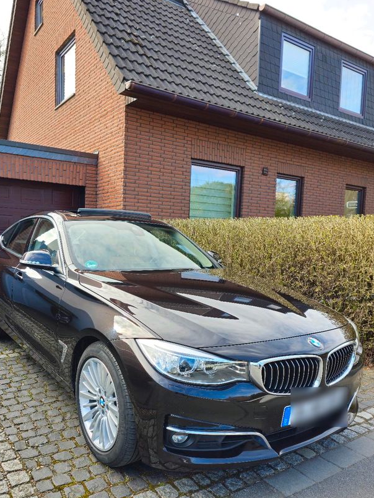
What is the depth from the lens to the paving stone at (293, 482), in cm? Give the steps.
Opposite edges: (267, 480), (314, 482)
Real span across the view ≈ 28.5 cm
Apparent span = √((314 − 267)² + (482 − 480)²) = 47 px
Focal length ≈ 400 px
Distance from the camera = focal length × real span ÷ apparent span = 400 × 28.5 ÷ 47 = 242.6 cm
